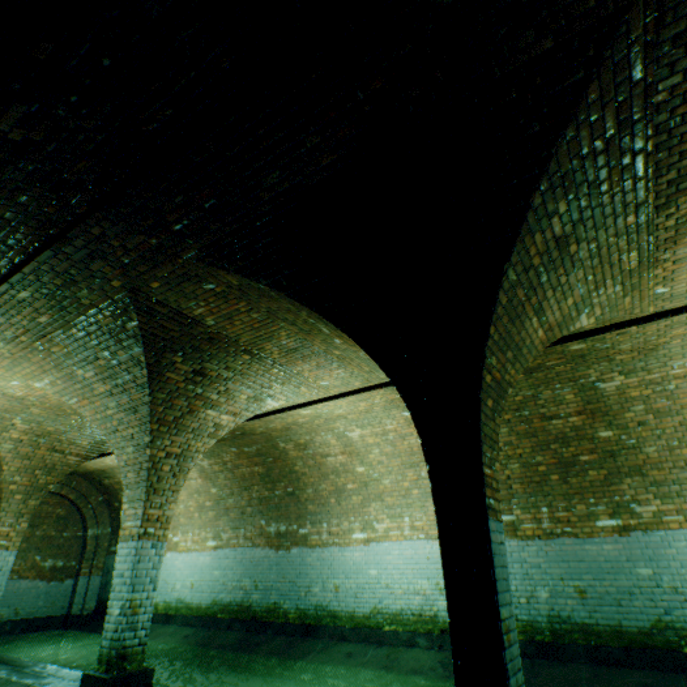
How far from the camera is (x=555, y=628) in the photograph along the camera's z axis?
22.0ft

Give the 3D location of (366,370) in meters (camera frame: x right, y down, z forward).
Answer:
(0.38, 0.46, 6.82)

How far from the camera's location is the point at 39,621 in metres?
12.6

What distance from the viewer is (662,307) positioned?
5.29 metres

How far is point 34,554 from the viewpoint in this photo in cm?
1305

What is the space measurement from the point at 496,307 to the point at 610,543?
225 inches

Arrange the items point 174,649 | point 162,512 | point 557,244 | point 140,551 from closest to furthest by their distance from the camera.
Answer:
point 557,244 → point 140,551 → point 162,512 → point 174,649

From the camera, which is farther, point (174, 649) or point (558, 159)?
point (174, 649)

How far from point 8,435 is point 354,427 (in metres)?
7.01

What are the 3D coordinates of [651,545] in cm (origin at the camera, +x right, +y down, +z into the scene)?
(495, 326, 645)

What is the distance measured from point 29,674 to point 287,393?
5787 mm

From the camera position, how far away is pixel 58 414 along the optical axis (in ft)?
28.3

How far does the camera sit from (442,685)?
6.42 metres

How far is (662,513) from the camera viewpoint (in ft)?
21.4

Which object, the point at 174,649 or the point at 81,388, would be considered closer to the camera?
the point at 81,388

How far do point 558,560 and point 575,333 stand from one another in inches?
164

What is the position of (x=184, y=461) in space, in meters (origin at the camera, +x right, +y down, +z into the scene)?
(-2.54, 1.91, 6.66)

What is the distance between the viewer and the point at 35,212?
3809mm

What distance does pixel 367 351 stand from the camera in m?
4.31

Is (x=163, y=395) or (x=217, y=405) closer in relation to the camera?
(x=163, y=395)

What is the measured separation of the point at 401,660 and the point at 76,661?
7.58 metres

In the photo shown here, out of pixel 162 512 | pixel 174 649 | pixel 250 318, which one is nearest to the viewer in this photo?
pixel 250 318

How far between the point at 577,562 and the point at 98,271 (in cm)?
833
